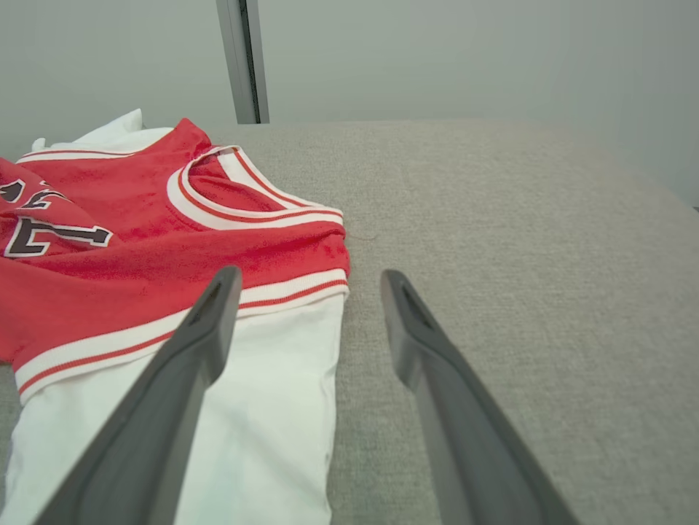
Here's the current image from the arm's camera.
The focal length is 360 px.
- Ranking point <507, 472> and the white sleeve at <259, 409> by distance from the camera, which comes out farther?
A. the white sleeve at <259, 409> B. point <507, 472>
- A
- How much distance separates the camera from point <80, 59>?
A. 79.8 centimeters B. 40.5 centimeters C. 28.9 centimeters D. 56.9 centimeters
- D
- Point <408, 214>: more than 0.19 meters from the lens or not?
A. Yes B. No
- A
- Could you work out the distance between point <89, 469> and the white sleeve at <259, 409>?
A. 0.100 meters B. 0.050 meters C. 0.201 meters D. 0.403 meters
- A
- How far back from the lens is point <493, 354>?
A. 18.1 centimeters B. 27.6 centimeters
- A
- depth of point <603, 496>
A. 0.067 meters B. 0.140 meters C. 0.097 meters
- B
